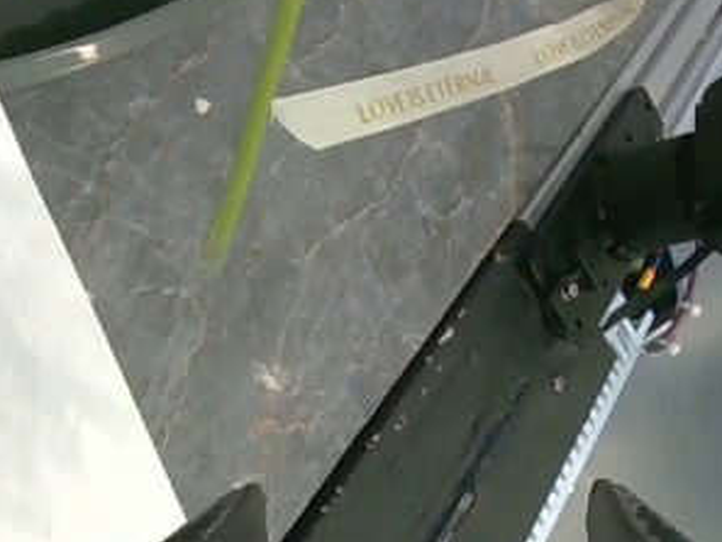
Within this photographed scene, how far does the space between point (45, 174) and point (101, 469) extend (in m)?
0.111

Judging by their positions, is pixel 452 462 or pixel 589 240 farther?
pixel 589 240

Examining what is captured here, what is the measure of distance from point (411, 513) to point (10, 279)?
0.763ft

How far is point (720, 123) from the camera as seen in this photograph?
501mm

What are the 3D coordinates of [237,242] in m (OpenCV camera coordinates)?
(-0.050, -0.011, 0.402)

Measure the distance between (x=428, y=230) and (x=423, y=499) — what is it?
0.134 metres

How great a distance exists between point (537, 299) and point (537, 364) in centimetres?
3.8

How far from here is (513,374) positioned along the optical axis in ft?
1.664

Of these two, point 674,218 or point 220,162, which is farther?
point 674,218

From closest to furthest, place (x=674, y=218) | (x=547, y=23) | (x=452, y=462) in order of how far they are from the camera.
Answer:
(x=452, y=462)
(x=674, y=218)
(x=547, y=23)

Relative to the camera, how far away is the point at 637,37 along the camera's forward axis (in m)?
0.669

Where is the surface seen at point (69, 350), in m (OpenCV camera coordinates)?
(-0.084, 0.024, 0.283)

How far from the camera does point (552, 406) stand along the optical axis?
1.719ft

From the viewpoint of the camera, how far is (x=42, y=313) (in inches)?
10.91

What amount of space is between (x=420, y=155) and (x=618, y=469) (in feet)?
0.747

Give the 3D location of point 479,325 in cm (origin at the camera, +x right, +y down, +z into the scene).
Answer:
(6.2, 2.9, 49.6)

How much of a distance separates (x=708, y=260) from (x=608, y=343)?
0.158 metres

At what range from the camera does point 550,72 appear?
585 mm

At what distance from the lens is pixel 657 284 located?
23.65 inches

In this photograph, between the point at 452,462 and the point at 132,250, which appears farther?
the point at 452,462

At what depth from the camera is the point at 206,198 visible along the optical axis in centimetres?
39.5

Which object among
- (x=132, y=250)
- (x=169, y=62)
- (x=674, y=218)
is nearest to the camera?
(x=132, y=250)

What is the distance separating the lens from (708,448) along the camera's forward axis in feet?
2.103
